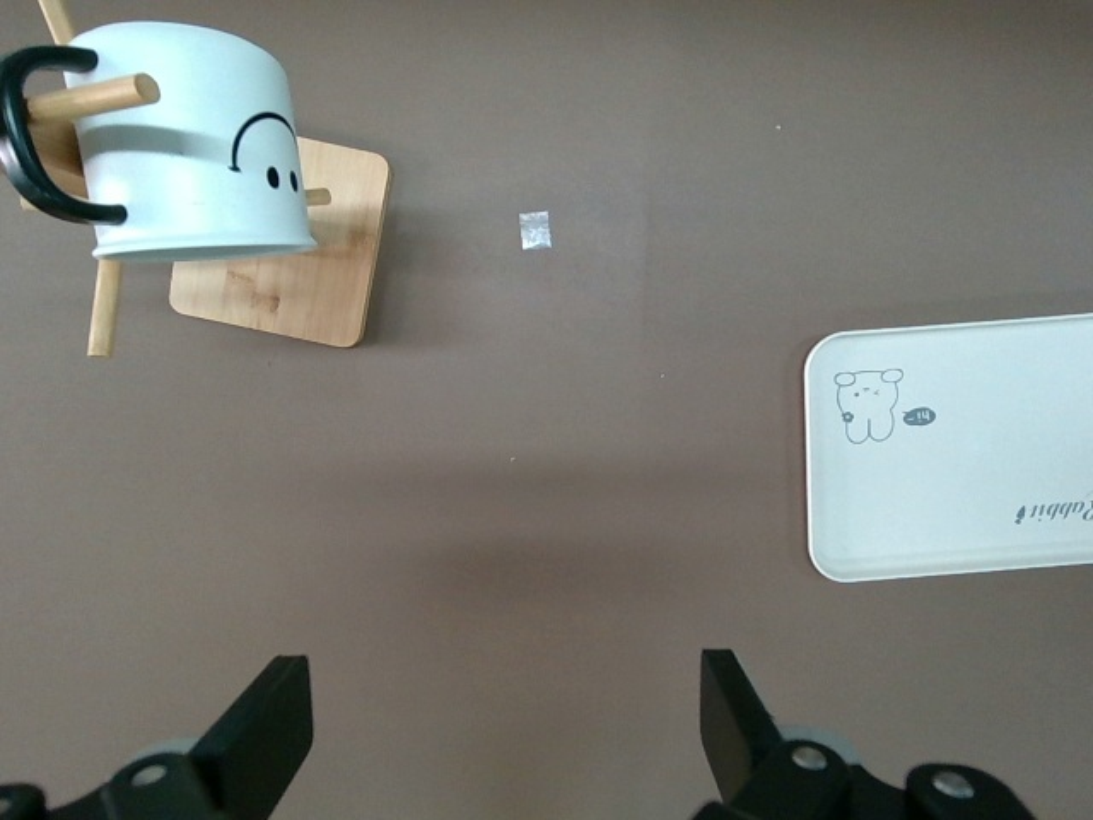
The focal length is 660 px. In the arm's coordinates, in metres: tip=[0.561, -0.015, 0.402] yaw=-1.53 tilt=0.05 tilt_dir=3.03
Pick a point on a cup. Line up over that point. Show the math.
Cup: at (192, 175)
Going straight down, the gripper lands at: (544, 422)
Error right in the image ≈ -0.135 m
Error up in the image ≈ 0.149 m
Image right, in the arm's axes = (cos(yaw), sin(yaw)) = (cos(-1.53), sin(-1.53)) = (0.041, -0.999)
Image up, in the arm's axes = (-sin(yaw), cos(yaw)) = (0.999, 0.041)
Move = error right × image right + error up × image up = -0.135 × (0.041, -0.999) + 0.149 × (0.999, 0.041) = (0.143, 0.141) m
New position = tip + move = (0.561, -0.015) + (0.143, 0.141) = (0.704, 0.126) m
Length of the move = √(0.143² + 0.141²) = 0.201 m
Lined up to begin with (within 0.02 m)? 0.201 ≥ 0.02, so no
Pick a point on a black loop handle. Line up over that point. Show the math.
Black loop handle: at (86, 58)
Going straight down, the gripper lands at: (544, 422)
Error right in the image ≈ -0.167 m
Error up in the image ≈ 0.191 m
Image right, in the arm's axes = (cos(yaw), sin(yaw)) = (cos(-1.53), sin(-1.53)) = (0.041, -0.999)
Image up, in the arm's axes = (-sin(yaw), cos(yaw)) = (0.999, 0.041)
Move = error right × image right + error up × image up = -0.167 × (0.041, -0.999) + 0.191 × (0.999, 0.041) = (0.184, 0.175) m
New position = tip + move = (0.561, -0.015) + (0.184, 0.175) = (0.745, 0.160) m
Length of the move = √(0.184² + 0.175²) = 0.254 m
Lined up to begin with (within 0.02 m)? 0.254 ≥ 0.02, so no
